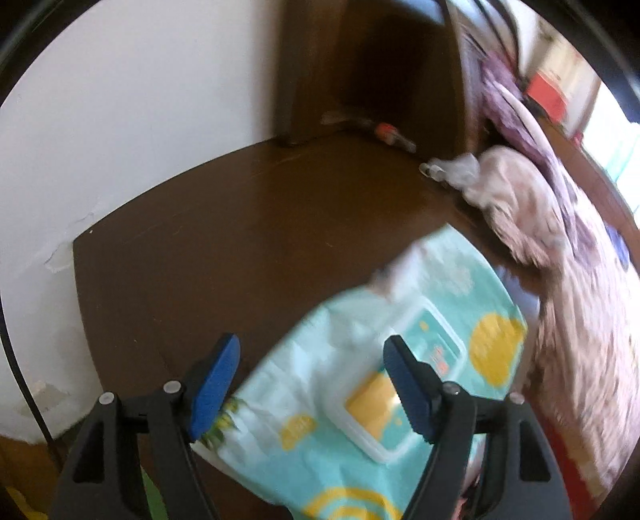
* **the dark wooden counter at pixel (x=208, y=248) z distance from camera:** 194 millimetres
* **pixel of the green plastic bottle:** no green plastic bottle in view
